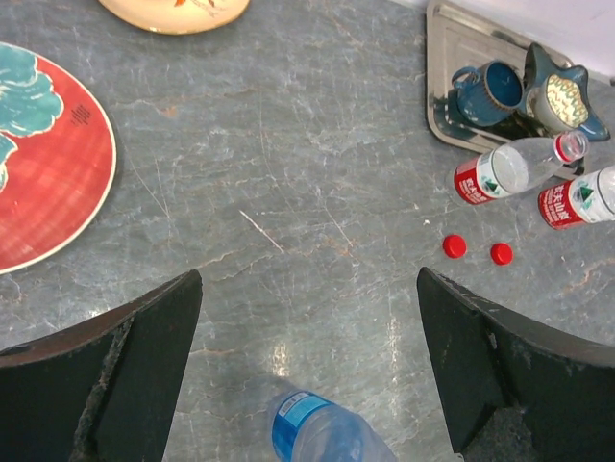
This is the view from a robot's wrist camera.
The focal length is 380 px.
Operator: Forward distance along the gripper's pointing direction, fingertips to the red cap at 454,244?
Robot: 23.1cm
Operator: In this wrist-cam shot, is the red label at 466,180 on the left or the right side of the fingers?
Robot: Right
Operator: How far to the left or right of where the gripper is pointing is the red cap at 454,244?
Robot: Right: 19.4cm
